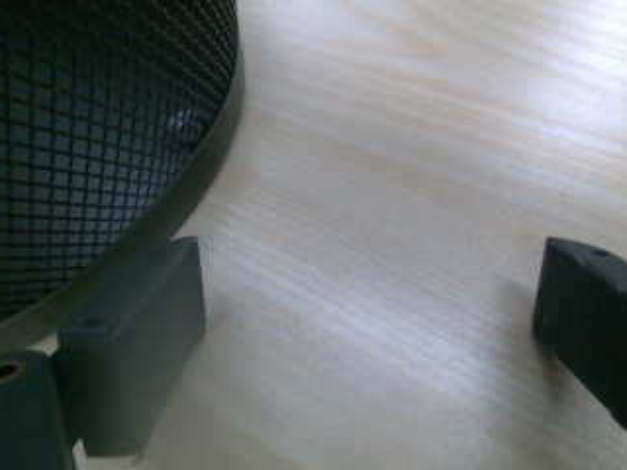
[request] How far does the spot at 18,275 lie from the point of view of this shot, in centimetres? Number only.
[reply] 8.9
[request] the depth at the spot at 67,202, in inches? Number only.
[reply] 3.6
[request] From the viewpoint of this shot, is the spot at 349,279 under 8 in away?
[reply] Yes
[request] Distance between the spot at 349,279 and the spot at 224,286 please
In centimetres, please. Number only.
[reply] 3.3
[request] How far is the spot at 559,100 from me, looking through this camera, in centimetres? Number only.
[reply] 14.0
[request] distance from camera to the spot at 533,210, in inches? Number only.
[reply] 4.7
